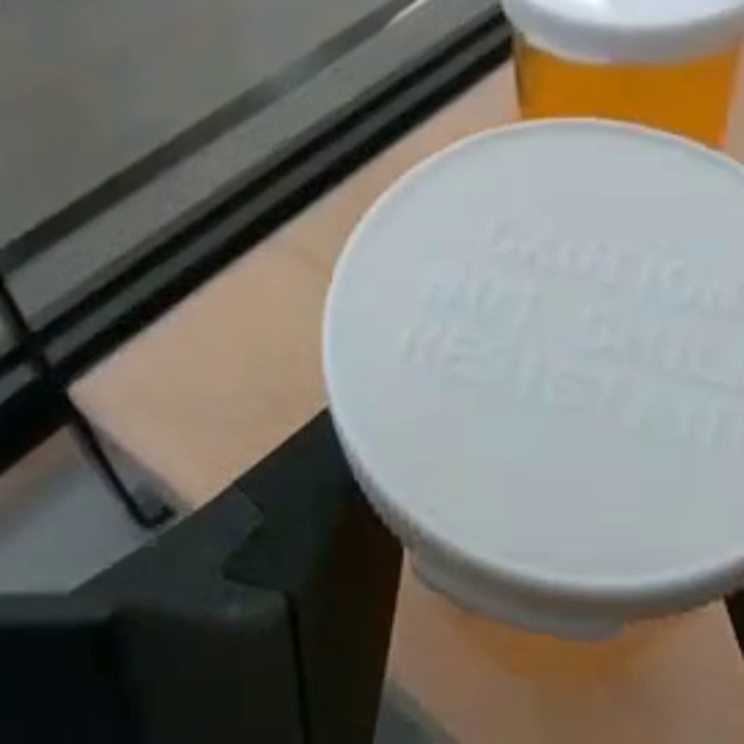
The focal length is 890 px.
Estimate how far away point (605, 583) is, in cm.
6.4
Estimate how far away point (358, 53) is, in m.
1.951
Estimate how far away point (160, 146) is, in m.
1.761
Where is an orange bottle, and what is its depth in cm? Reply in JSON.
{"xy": [588, 440], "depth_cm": 7.0}
